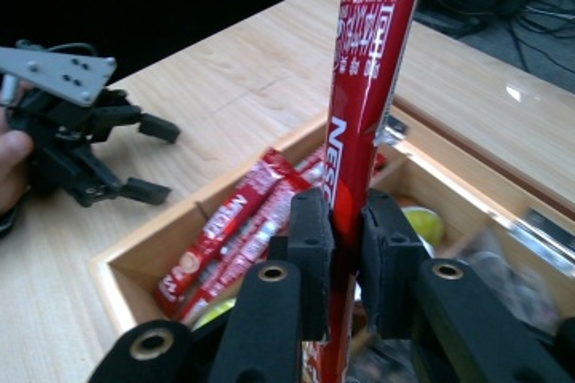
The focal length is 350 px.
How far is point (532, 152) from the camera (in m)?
0.336
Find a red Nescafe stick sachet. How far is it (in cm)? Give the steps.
Pixel: (272, 168)
Edges: (160, 305), (282, 156)
Size in pixels = √((282 - 160)² + (305 - 156)²) = 193 px
Real size ≈ 14.3 cm
Depth = focal length × real size / size in pixels = 350 × 14.3 / 193 = 25.9 cm
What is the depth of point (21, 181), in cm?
30.5
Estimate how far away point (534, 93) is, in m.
0.383
